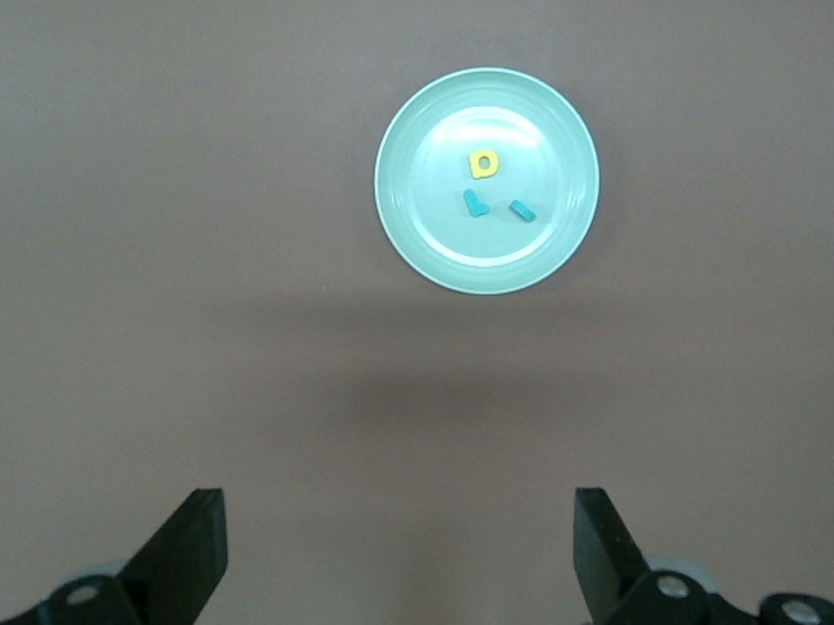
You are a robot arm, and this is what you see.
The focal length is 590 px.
The real width of the pale mint-green round plate near x=484, y=247 is roughly 7.8 inches.
